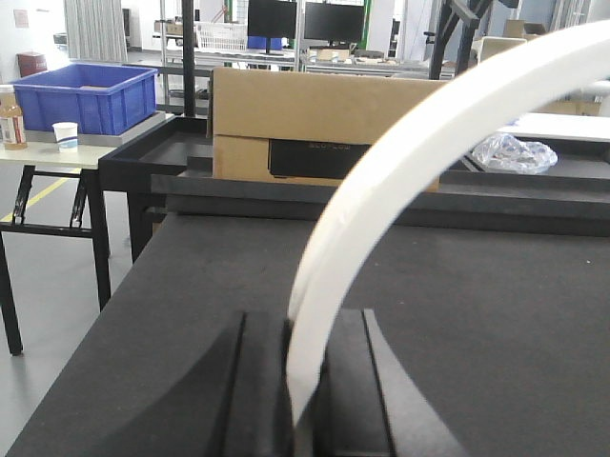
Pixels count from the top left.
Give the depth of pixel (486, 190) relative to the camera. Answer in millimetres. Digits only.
1134

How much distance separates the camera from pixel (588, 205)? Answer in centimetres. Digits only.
93.2

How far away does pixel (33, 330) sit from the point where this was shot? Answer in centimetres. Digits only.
167.5

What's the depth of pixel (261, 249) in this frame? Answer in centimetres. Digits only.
83.0

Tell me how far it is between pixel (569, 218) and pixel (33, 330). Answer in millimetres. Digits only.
1692

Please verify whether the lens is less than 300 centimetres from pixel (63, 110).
Yes

